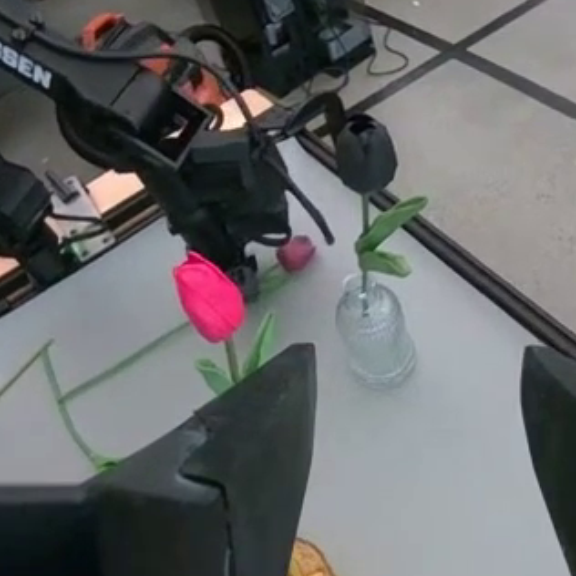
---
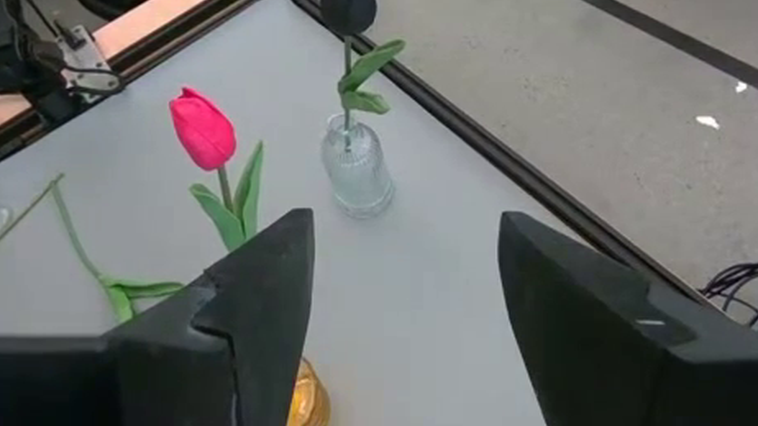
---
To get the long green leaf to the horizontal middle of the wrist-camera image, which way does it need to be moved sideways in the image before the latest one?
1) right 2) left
2
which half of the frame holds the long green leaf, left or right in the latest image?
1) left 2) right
1
